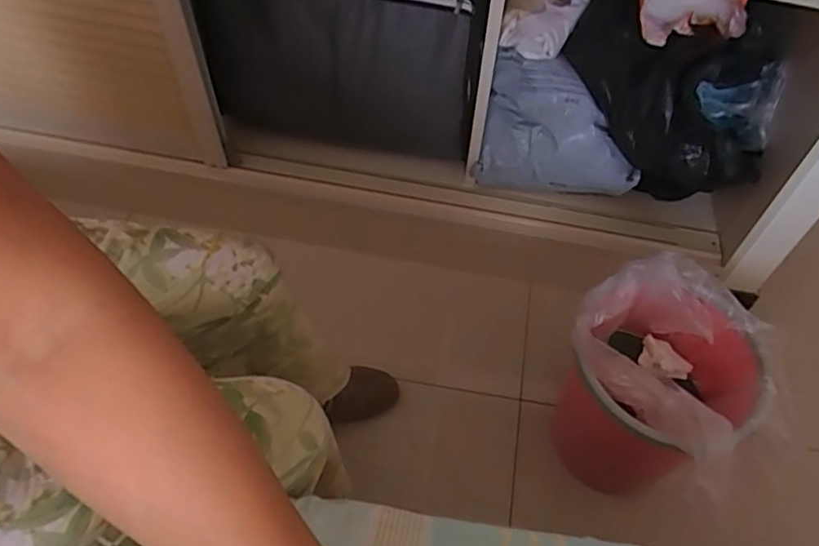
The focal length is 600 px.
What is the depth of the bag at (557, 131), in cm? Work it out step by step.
Endpoints: (475, 175), (640, 175)
Physical span ≈ 30.3 cm
Span in the image = 640 − 475 = 165 px
Distance from the camera = focal length × physical span / span in the image = 600 × 30.3 / 165 = 110.2 cm
